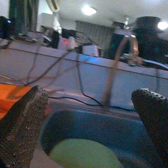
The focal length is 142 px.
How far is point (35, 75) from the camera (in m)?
0.658
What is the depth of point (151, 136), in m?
0.082
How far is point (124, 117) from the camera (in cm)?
62.1
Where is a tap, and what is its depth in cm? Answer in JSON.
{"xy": [133, 45], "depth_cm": 45.1}
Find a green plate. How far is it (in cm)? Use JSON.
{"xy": [85, 154], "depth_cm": 45.9}
